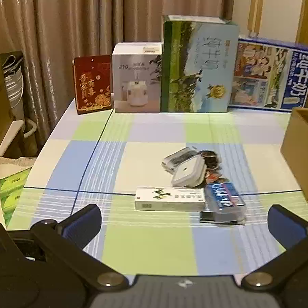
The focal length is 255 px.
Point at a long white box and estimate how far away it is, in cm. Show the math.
Location: (169, 198)
Edge pixels: (134, 198), (205, 200)
Size in pixels = √((205 − 134)² + (200 − 198)²) = 71 px
True size ≈ 12.7 cm
Distance = focal length × true size ÷ size in pixels = 255 × 12.7 ÷ 71 = 45.6 cm
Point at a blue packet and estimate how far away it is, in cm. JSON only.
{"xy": [225, 201], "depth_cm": 42.9}
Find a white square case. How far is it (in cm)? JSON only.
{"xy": [190, 171], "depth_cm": 47.3}
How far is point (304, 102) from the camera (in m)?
0.793
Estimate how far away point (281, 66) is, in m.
0.722
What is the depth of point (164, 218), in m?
0.437
